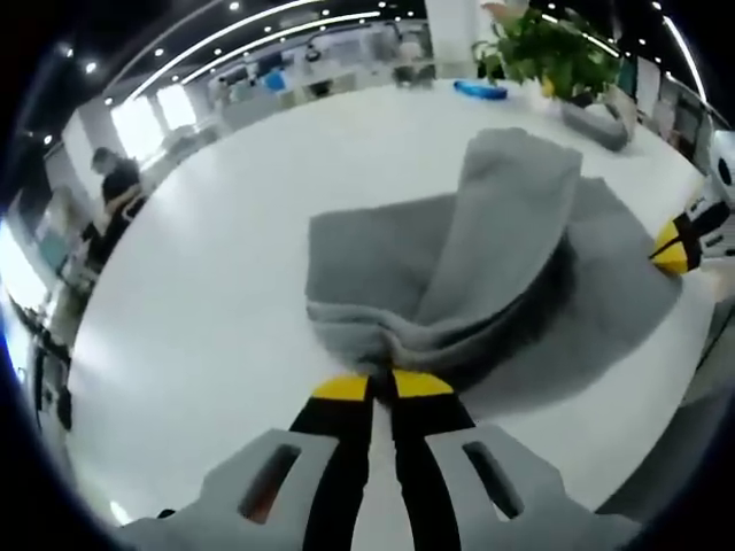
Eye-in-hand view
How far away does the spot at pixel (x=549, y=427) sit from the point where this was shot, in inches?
3.8 in

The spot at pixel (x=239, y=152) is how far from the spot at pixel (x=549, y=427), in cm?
79.4 cm

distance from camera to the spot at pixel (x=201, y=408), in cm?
13.2 cm

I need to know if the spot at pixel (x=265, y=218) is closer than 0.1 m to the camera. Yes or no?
no

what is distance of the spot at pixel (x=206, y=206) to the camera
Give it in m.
0.358 m

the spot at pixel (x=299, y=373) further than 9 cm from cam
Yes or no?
yes

